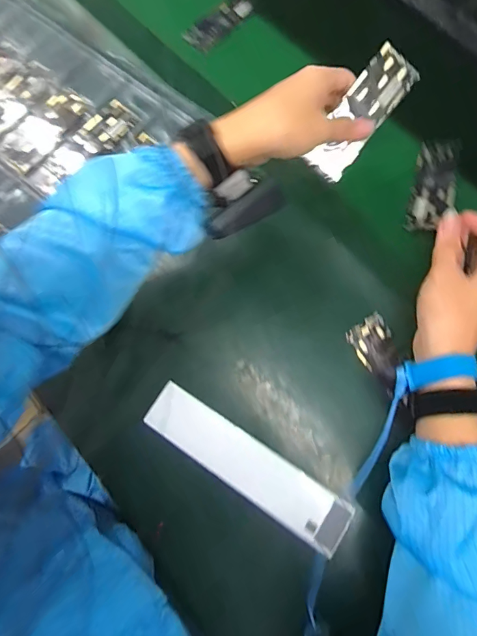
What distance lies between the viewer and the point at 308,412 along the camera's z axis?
0.421 metres

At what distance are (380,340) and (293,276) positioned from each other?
118mm

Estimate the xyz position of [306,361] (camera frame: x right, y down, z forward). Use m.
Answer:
(0.073, 0.045, 0.437)

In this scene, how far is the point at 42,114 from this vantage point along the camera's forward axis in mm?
527

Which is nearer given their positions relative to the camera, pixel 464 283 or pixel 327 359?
pixel 464 283

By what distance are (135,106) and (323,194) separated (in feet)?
0.878

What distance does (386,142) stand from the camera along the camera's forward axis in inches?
18.61

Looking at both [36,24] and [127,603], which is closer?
[127,603]

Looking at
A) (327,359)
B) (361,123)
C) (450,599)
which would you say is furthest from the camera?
(327,359)

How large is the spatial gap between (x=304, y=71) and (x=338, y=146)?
0.247 ft

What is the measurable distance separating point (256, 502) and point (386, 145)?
1.362ft

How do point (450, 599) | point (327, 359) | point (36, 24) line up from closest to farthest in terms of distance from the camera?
1. point (450, 599)
2. point (327, 359)
3. point (36, 24)

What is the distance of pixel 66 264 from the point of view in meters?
0.320

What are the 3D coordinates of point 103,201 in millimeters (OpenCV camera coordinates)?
(-101, -88, 313)

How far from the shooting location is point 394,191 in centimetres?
46.2

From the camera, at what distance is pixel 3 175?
500 millimetres

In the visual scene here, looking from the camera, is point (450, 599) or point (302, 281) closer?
point (450, 599)

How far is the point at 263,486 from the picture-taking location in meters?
0.404

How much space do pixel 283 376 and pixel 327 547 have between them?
0.159m

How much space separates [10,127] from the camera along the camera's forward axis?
52.6cm

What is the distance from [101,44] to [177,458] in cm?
53.0

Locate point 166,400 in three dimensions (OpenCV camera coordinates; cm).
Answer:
(-7.2, 8.3, 43.4)

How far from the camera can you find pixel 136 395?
1.496 ft
